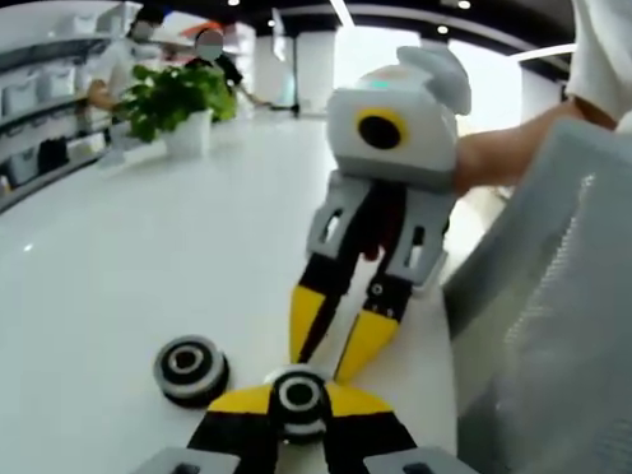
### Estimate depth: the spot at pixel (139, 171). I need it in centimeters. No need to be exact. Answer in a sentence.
The spot at pixel (139, 171) is at a depth of 60 centimeters.

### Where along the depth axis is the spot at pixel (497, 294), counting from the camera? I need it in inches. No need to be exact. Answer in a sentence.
Measured from the camera, the spot at pixel (497, 294) is 7 inches away.

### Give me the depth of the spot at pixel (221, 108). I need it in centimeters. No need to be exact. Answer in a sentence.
The depth of the spot at pixel (221, 108) is 69 centimeters.

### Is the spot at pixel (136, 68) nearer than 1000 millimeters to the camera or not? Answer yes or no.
yes

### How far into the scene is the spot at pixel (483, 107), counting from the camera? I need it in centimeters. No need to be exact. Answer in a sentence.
The distance from the camera to the spot at pixel (483, 107) is 349 centimeters.

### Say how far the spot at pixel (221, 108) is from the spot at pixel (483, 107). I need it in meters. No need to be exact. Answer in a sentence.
In the real scene, the spot at pixel (221, 108) and the spot at pixel (483, 107) are separated by 4.54 meters, point to point.

